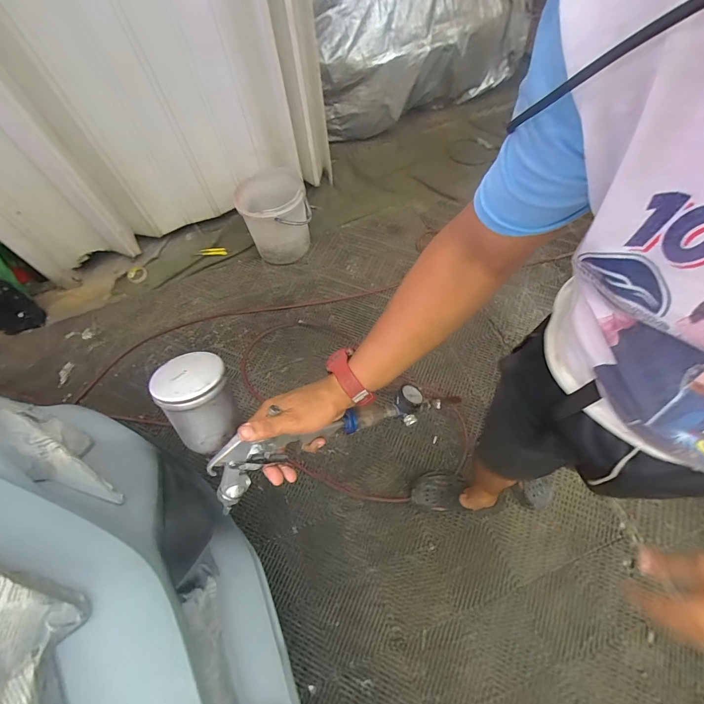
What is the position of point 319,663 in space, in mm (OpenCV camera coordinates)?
(-97, 920, 1068)

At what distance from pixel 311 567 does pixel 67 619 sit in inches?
36.76

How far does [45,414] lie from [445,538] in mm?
1155

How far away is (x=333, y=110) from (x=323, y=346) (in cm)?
134.9

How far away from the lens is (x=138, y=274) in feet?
5.76

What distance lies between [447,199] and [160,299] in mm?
1489

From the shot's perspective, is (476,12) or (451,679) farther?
(476,12)

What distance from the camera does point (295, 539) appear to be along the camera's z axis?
47.51 inches

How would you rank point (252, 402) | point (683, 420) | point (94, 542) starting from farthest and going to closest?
1. point (252, 402)
2. point (94, 542)
3. point (683, 420)

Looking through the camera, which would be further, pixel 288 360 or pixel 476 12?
pixel 476 12

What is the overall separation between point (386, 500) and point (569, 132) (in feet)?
4.00

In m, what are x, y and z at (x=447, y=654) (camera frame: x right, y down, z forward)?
(0.280, 0.890, 1.066)

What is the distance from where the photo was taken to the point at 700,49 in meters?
0.16

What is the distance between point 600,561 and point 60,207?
7.907 feet

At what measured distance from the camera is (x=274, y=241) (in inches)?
62.26

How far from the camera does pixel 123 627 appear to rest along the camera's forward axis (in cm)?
40.3

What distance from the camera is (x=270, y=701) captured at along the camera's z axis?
1.949 feet

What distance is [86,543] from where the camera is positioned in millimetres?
446

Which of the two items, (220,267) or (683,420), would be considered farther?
(220,267)

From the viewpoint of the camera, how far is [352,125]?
2049mm

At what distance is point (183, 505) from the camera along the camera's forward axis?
65.2 centimetres

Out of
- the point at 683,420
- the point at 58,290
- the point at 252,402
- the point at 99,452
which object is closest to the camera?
the point at 683,420

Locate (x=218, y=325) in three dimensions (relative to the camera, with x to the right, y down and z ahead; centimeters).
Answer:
(-58.5, -11.8, 158.5)
